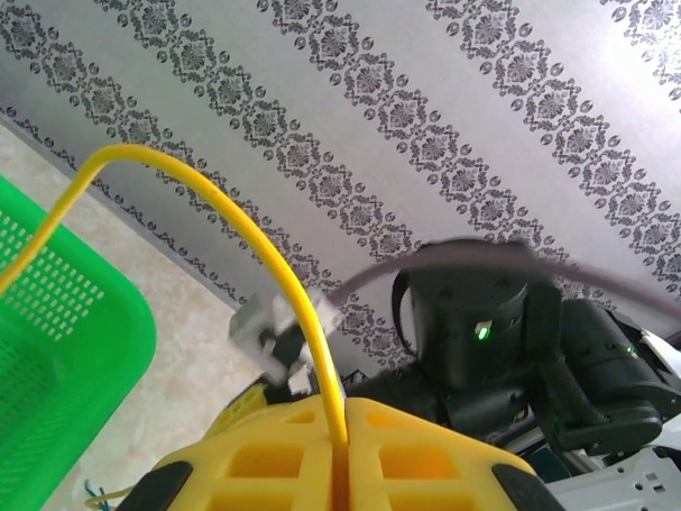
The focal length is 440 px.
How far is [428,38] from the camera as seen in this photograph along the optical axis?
0.51m

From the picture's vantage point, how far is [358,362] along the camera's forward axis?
73.9 centimetres

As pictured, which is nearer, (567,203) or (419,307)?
(419,307)

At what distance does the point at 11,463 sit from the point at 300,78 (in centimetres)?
47.5

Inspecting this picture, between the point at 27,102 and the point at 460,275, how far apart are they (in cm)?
65.7

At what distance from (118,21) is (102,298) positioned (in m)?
0.37

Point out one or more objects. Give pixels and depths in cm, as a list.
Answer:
- green basket [42, 343]: 38.2 cm

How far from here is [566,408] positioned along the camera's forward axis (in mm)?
224

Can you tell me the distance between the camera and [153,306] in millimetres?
520

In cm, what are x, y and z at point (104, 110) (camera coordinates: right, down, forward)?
(-31.9, -19.6, 59.2)

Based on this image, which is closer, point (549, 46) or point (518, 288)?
point (518, 288)

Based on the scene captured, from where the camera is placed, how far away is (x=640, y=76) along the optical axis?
0.51 metres

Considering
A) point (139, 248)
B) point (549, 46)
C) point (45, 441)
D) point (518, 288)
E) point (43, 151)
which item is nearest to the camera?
point (518, 288)

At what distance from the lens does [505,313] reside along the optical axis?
7.86 inches

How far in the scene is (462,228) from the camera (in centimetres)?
61.6

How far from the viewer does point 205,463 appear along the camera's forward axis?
0.208ft

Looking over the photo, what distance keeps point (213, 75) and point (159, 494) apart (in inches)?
22.89

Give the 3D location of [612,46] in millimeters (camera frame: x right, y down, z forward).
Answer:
(309, -237, 498)
